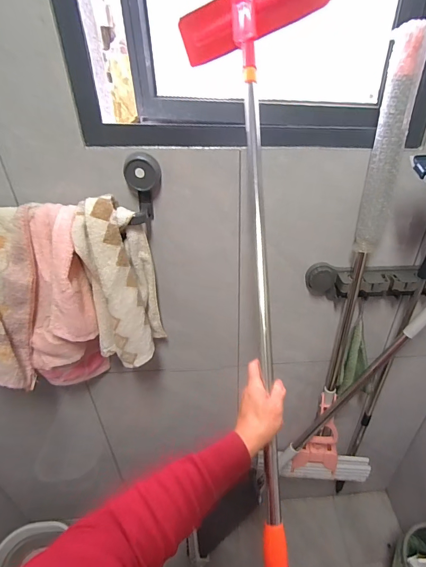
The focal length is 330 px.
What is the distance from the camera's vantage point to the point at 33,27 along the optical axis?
0.54 metres

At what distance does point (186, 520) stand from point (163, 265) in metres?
0.50

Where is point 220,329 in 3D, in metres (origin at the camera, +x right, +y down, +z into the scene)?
(0.028, 0.121, 0.813)

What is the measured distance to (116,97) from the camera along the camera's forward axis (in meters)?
0.77

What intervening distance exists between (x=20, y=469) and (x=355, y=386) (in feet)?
4.22

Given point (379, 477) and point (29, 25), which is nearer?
point (29, 25)

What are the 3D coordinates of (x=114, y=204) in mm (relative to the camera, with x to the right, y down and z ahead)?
(-165, -132, 615)

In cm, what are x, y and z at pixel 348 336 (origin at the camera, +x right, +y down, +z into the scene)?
(35.5, 14.1, 80.0)

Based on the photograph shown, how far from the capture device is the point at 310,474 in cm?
107.5

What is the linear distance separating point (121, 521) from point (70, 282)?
1.283 feet

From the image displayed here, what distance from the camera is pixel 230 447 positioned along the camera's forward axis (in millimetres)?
403

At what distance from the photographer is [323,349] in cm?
85.7

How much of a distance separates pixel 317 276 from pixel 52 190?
54.7cm

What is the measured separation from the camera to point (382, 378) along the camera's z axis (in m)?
0.88

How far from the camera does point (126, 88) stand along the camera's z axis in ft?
2.57

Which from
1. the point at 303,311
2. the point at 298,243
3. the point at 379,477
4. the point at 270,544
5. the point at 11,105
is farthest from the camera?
the point at 379,477

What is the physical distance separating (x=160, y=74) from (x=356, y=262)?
1.947 feet

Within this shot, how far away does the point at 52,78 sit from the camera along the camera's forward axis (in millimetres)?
571

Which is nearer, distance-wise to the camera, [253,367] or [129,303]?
[253,367]

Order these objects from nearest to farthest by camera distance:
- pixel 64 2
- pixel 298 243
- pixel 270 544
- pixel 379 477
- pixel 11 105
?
pixel 270 544
pixel 64 2
pixel 11 105
pixel 298 243
pixel 379 477

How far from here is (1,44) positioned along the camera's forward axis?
1.847ft

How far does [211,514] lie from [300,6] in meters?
1.50

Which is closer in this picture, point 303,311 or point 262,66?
point 262,66
